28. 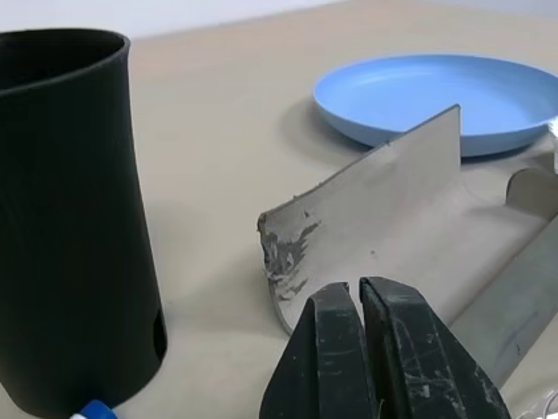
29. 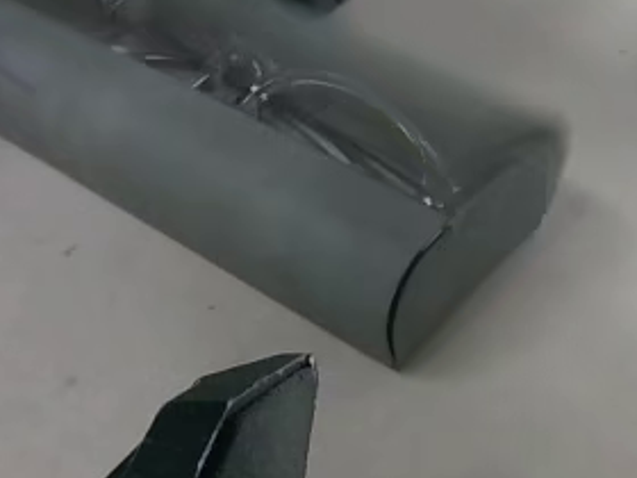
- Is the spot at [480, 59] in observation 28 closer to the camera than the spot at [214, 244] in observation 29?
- No.
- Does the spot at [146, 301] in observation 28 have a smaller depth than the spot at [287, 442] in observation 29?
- No.
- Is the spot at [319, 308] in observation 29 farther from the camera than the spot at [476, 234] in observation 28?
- No.
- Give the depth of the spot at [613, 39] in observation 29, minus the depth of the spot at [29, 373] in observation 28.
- 10.1 centimetres.
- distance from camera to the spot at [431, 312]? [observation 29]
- 17.2 centimetres.
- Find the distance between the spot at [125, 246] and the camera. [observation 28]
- 15.8 centimetres.
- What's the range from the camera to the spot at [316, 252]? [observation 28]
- 20.5 centimetres.
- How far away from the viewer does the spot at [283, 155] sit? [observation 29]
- 17.6 centimetres.
